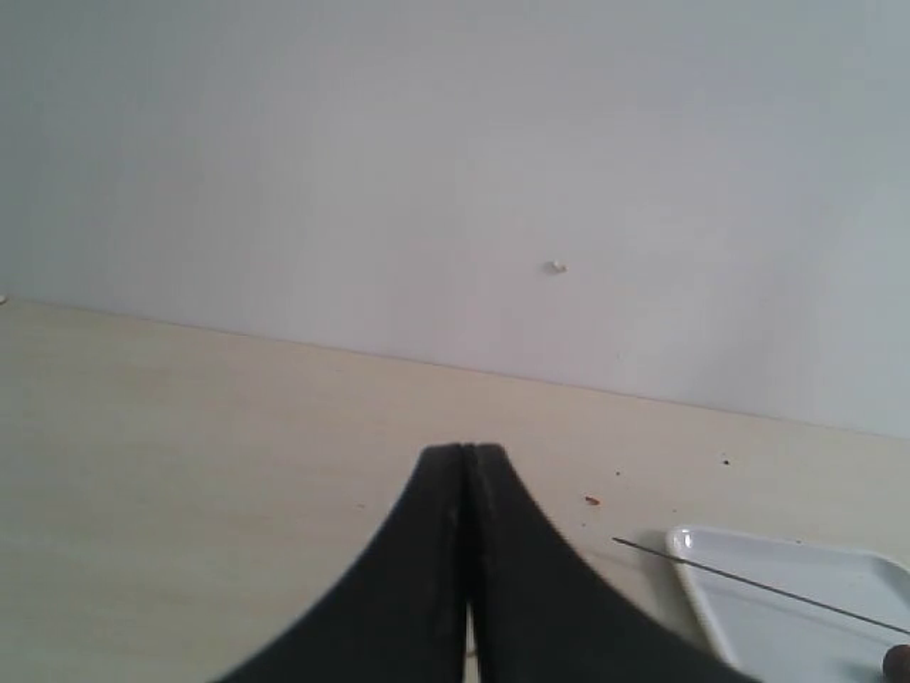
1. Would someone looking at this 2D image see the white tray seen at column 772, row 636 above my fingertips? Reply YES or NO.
NO
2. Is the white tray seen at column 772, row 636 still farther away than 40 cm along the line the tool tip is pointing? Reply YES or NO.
NO
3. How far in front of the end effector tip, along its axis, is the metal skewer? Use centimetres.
29.2
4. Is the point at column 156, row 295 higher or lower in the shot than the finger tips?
higher
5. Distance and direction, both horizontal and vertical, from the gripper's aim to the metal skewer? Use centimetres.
right 17.8, down 26.7
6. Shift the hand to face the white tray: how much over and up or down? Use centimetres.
right 19.5, down 26.9
